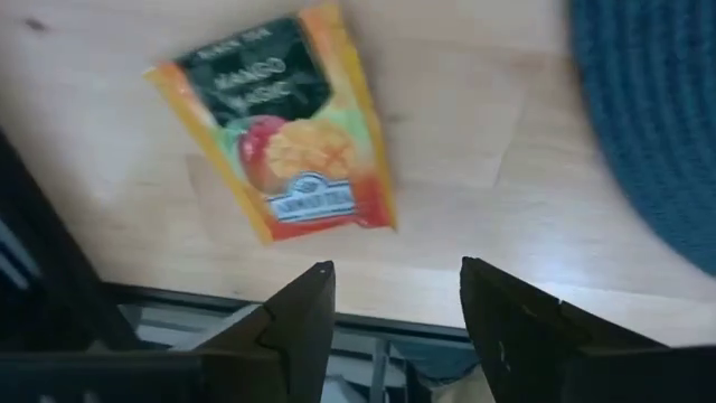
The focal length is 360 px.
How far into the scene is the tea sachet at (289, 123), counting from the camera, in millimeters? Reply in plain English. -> The tea sachet at (289, 123) is at a depth of 112 mm.
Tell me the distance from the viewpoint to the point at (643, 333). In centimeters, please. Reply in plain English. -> The point at (643, 333) appears at a camera distance of 17.4 cm.
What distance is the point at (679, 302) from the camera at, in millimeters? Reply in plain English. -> The point at (679, 302) sits 157 mm from the camera.
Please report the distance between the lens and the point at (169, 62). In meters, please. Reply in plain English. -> From the lens, the point at (169, 62) is about 0.106 m away.
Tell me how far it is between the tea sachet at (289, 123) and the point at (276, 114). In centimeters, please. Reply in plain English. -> The distance separating the tea sachet at (289, 123) and the point at (276, 114) is roughly 0.5 cm.
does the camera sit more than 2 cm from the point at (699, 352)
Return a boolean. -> True
